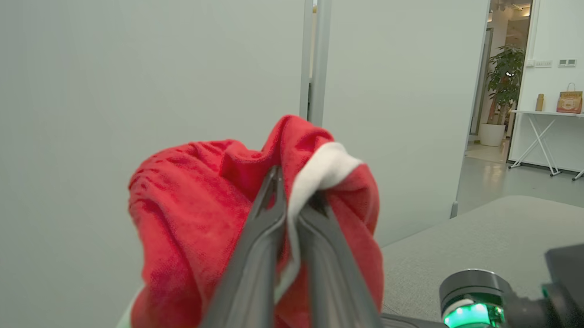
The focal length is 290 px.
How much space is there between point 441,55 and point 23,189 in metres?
1.275

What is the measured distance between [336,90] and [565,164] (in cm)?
361.6

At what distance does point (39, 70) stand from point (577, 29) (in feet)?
14.880

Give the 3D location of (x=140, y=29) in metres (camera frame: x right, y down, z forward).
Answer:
(-0.278, -0.247, 0.523)

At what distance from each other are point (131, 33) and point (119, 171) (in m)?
0.262

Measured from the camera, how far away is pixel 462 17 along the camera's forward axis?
111.4cm

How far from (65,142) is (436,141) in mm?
1216

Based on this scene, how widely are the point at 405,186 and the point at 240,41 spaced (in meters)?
0.825

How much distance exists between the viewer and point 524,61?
352.9cm

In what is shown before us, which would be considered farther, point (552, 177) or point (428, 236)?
point (552, 177)

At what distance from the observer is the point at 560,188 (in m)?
2.605

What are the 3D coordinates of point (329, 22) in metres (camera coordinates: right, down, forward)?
(0.094, -0.359, 0.743)

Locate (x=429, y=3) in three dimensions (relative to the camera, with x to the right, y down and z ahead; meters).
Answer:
(0.454, -0.529, 0.969)

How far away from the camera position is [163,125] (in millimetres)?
588

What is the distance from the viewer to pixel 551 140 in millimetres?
3179

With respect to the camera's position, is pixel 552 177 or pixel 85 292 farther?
pixel 552 177

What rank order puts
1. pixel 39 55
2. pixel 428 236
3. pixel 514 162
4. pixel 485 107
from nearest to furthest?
pixel 39 55, pixel 428 236, pixel 514 162, pixel 485 107

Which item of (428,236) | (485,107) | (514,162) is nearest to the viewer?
(428,236)

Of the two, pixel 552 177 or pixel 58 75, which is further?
pixel 552 177

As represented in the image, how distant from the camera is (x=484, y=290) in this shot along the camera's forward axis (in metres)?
0.178

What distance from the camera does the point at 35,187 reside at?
0.486 metres

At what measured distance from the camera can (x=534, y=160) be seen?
3.312 m

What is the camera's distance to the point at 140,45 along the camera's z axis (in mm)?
529
